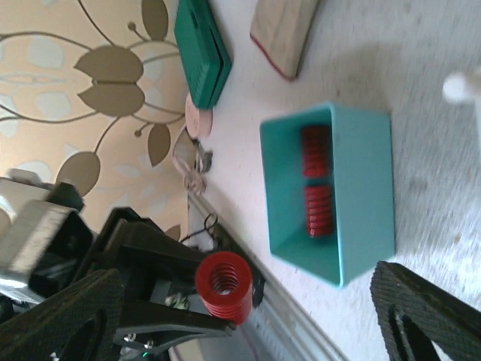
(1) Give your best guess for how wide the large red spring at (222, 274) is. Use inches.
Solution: 1.2
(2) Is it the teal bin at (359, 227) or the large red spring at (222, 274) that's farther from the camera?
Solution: teal bin
